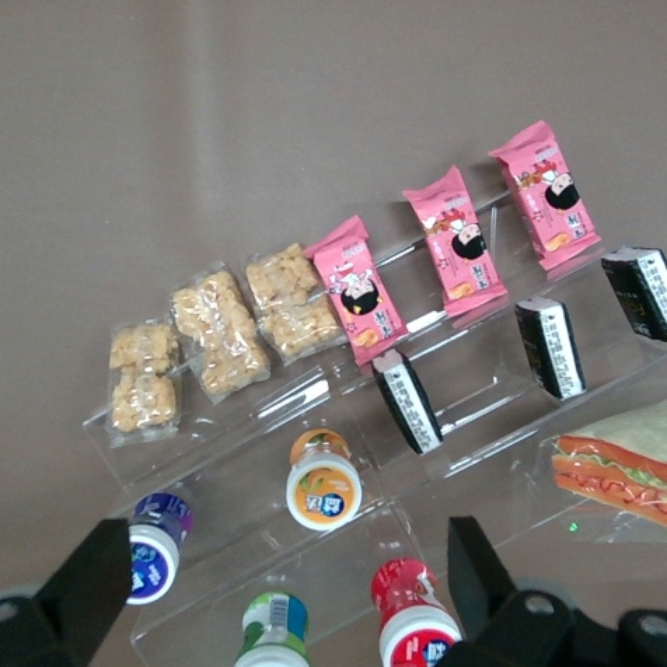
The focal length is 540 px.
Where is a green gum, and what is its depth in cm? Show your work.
Position in the image: (271, 627)
Edges: (243, 631), (306, 631)
Apparent size = 306 - 243 = 63 px
True size ≈ 4.5 cm
Depth = focal length · true size / apparent size = 540 · 4.5 / 63 = 38.6 cm
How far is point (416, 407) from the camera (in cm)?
41.5
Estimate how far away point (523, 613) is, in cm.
9.3
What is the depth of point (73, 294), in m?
0.537
